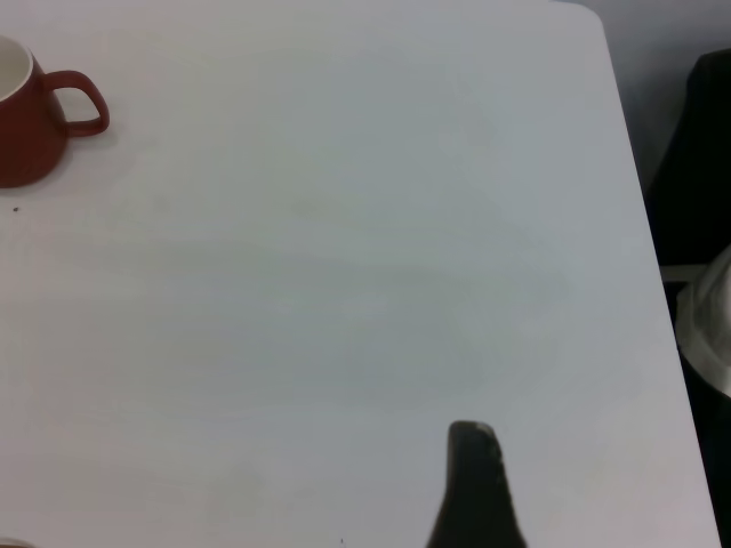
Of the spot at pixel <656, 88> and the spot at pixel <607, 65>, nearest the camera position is the spot at pixel <607, 65>.
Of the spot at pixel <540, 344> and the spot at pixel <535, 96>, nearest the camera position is the spot at pixel <540, 344>.
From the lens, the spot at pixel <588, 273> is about fifty-five centimetres away.
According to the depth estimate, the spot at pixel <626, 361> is fifty-one centimetres from the camera.
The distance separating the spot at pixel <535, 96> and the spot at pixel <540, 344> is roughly twenty-five centimetres.
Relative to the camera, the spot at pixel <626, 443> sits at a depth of forty-eight centimetres.
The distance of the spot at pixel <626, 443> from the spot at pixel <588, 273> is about fourteen centimetres.
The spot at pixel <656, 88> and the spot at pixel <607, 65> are twenty centimetres apart.
